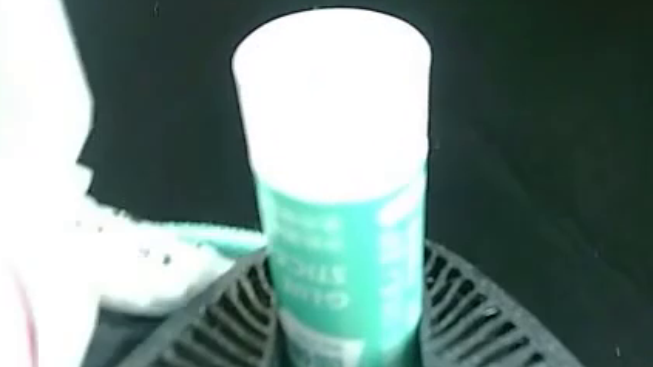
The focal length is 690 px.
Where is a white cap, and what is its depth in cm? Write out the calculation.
Pixel: (297, 60)
Edge pixels: (331, 8), (331, 201)
Apparent size = 201 - 8 = 193 px
Real size ≈ 2.7 cm
Distance = focal length × real size / apparent size = 690 × 2.7 / 193 = 9.7 cm
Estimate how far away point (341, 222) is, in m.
0.091
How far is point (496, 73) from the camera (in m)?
0.376
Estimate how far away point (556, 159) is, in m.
0.350
